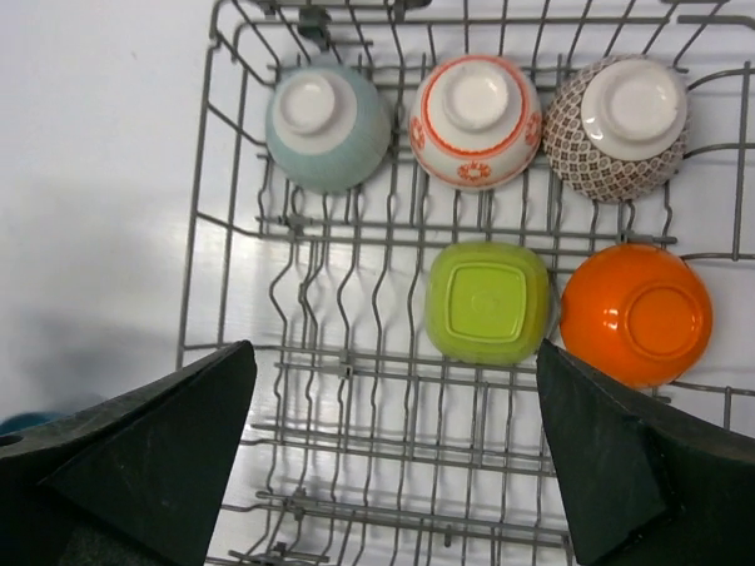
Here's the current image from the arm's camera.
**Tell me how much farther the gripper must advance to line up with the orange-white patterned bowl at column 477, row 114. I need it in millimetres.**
approx. 251mm

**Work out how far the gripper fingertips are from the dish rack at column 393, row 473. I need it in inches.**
approx. 12.2in

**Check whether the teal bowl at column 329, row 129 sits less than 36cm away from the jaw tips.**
yes

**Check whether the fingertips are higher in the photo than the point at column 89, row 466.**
yes

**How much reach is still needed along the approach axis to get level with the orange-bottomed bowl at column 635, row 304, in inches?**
approx. 5.3in

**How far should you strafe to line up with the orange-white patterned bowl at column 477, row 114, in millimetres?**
right: 53mm

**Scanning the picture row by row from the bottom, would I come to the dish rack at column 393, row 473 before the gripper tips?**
yes

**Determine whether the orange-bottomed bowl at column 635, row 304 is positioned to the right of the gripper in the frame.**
yes

